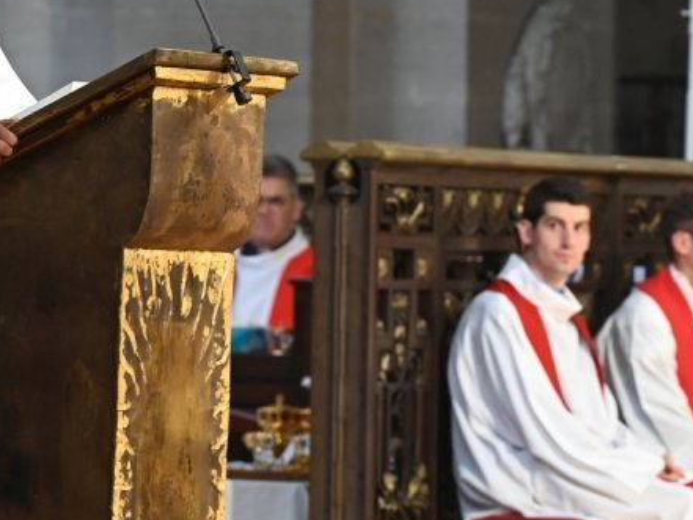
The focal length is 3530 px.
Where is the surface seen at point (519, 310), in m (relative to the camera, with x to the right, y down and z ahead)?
(0.46, 0.13, 9.47)

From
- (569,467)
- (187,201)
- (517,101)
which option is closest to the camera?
(187,201)

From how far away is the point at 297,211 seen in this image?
1211 cm

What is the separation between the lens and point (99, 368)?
5424mm

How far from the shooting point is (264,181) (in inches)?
465

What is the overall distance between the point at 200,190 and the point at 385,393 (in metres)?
4.06

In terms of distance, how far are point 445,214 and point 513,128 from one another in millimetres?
5245

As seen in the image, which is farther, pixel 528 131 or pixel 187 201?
pixel 528 131

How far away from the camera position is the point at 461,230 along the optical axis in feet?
31.9

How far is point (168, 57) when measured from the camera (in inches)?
212

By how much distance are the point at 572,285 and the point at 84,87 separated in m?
5.05

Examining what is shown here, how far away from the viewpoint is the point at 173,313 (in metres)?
5.51

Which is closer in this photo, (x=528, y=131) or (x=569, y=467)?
(x=569, y=467)

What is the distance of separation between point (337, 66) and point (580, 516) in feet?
18.4

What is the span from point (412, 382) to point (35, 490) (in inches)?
163

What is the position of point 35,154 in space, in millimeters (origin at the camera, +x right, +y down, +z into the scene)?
(-482, -163, 5496)

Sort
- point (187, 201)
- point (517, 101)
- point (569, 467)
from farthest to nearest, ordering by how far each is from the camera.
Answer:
point (517, 101) → point (569, 467) → point (187, 201)

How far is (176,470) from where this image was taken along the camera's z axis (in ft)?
18.0

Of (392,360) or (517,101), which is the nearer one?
(392,360)

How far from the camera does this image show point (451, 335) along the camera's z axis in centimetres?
971

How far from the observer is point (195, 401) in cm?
554

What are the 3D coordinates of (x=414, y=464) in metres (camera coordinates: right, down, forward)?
(0.18, 0.55, 9.57)

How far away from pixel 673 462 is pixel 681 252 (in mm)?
635
